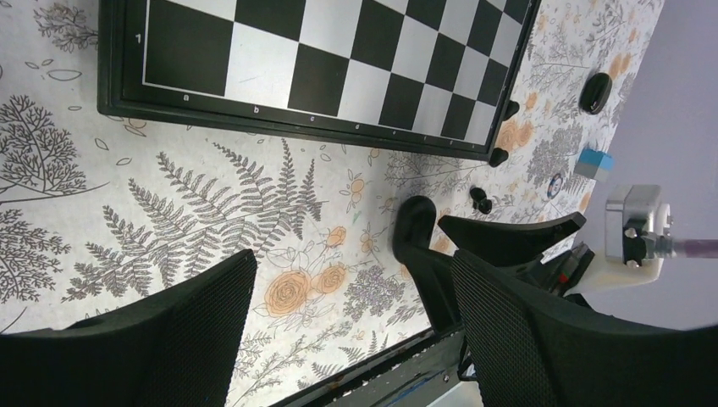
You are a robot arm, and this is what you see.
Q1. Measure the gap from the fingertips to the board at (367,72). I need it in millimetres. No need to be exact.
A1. 131

